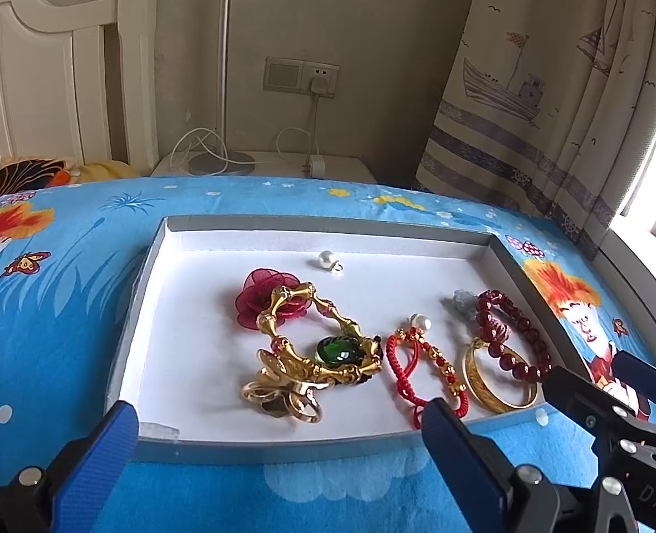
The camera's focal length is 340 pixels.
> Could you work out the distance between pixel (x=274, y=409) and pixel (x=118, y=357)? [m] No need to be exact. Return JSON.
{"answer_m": 0.08}
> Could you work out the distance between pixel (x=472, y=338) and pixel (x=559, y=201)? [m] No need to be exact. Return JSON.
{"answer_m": 0.41}
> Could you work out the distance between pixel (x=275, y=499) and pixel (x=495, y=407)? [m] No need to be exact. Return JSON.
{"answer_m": 0.14}
